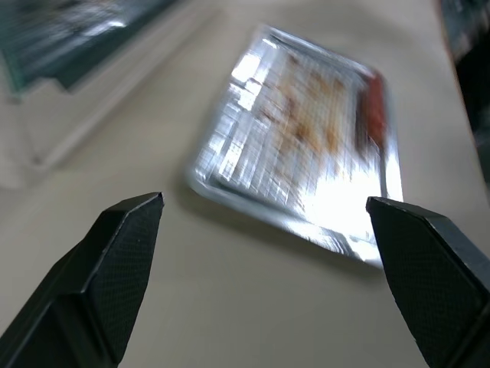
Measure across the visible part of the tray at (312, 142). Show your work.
Physical size: about 14.7 cm
Endpoints: (218, 103), (400, 180)
Size in the image = sqrt((400 - 218)^2 + (180 - 103)^2) = 198 px
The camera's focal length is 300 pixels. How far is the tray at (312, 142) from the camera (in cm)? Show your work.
Depth = focal length * physical size / size in the image = 300 * 14.7 / 198 = 22.3 cm
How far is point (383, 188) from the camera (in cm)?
21.8
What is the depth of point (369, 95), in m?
0.280
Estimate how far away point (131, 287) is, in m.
0.074
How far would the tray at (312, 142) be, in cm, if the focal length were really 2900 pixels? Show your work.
Depth = focal length * physical size / size in the image = 2900 * 14.7 / 198 = 215.3 cm
